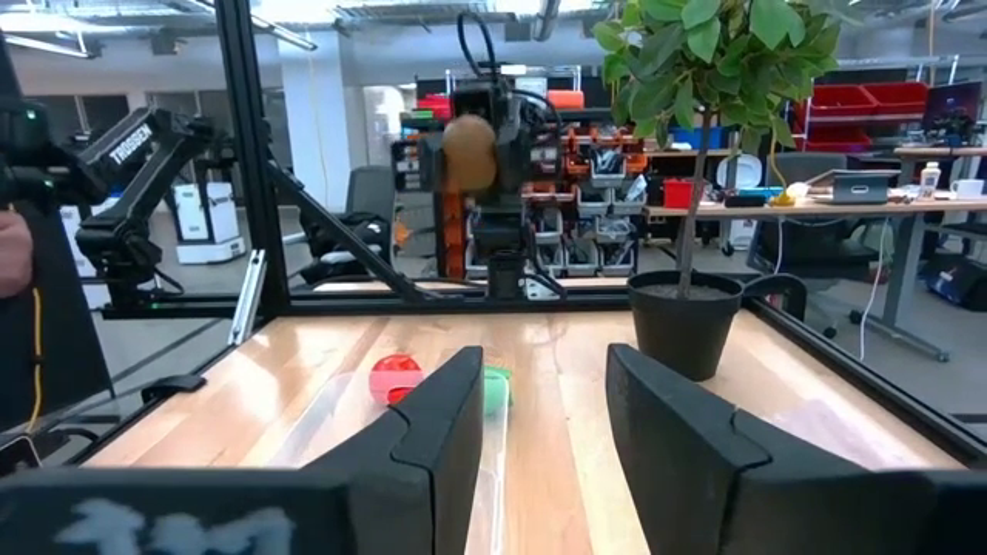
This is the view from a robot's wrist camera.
With the brown kiwi as the reference, the potted plant lies to the right in the picture.
best vertical move in the frame to get closer to the potted plant: up
